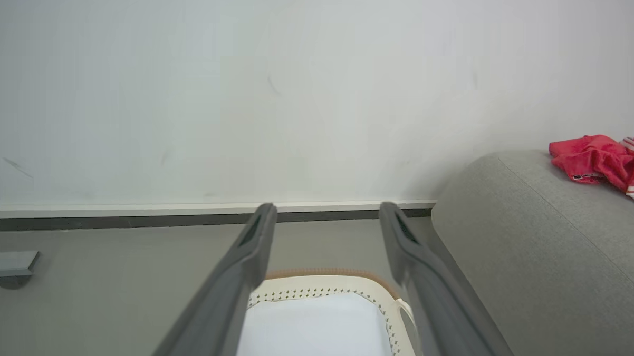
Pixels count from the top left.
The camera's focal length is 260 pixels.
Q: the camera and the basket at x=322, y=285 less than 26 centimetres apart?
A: Nope.
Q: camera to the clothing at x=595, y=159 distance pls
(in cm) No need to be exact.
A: Around 41 centimetres.
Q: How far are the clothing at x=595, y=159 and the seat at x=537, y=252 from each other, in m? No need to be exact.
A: I get 0.19 metres.
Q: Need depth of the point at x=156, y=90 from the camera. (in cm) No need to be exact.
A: The point at x=156, y=90 sits about 45 centimetres away.
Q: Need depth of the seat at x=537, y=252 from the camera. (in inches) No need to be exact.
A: Looks like 16 inches.
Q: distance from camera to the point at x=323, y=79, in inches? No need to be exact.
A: It's about 20 inches away.
